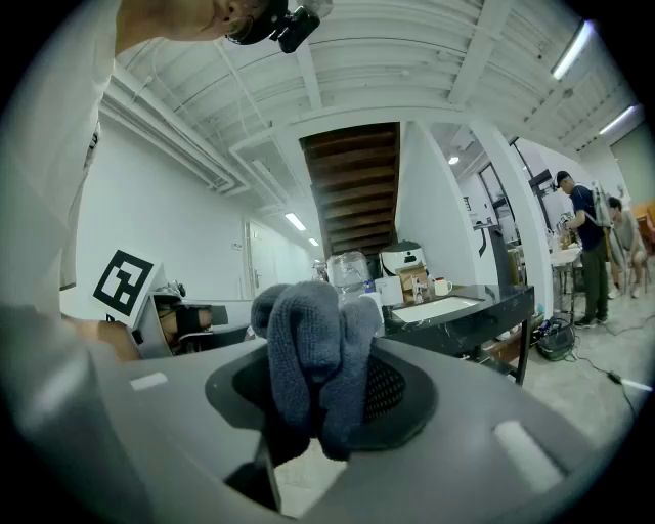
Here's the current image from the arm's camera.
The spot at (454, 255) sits 129.2 centimetres from the camera.
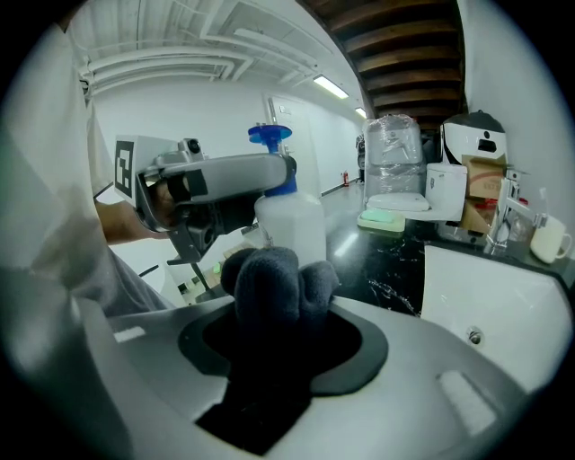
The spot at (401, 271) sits 17.6 centimetres from the camera.
